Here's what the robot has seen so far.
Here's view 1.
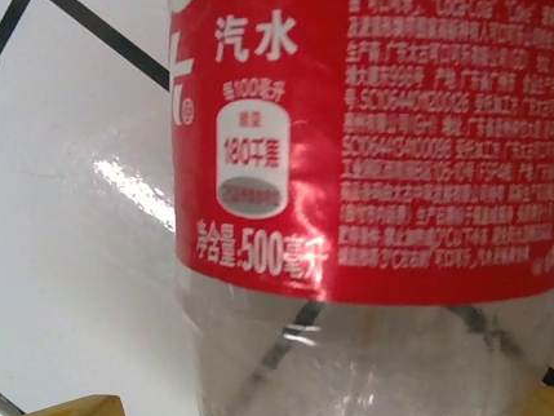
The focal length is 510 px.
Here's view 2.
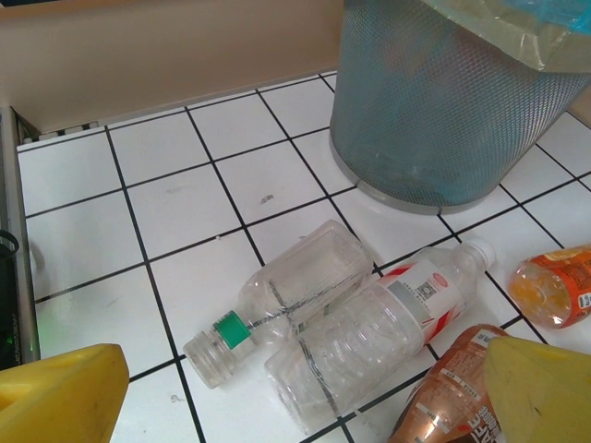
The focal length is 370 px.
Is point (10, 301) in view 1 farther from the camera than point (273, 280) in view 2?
No

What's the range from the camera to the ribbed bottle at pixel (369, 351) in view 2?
Roughly 10.3 inches

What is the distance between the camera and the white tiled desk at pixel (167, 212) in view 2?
Roughly 15.0 inches

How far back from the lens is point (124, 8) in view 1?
Roughly 4.8 inches

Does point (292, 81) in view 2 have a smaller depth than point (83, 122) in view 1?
No

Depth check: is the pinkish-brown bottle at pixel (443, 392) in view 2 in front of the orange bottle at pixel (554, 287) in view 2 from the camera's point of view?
Yes

